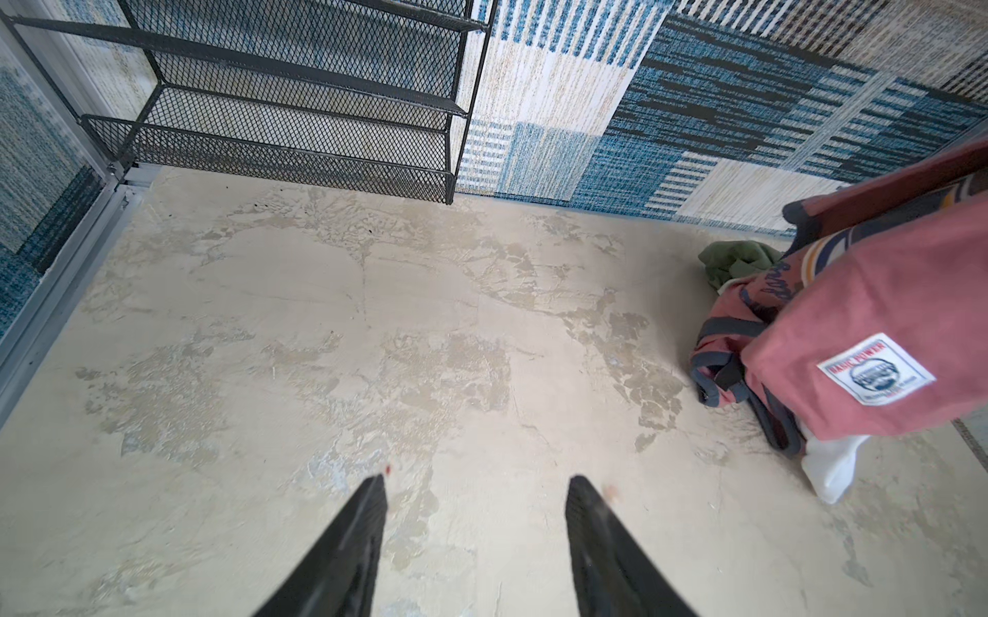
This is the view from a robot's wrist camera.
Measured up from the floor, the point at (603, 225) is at 0.000 metres.
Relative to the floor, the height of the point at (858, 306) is 0.182 metres.
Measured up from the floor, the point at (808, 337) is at 0.138 metres.
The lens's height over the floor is 0.353 metres.
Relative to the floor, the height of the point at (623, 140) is 0.102 metres.
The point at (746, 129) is 0.149 metres above the floor.
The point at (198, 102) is 0.080 metres above the floor.
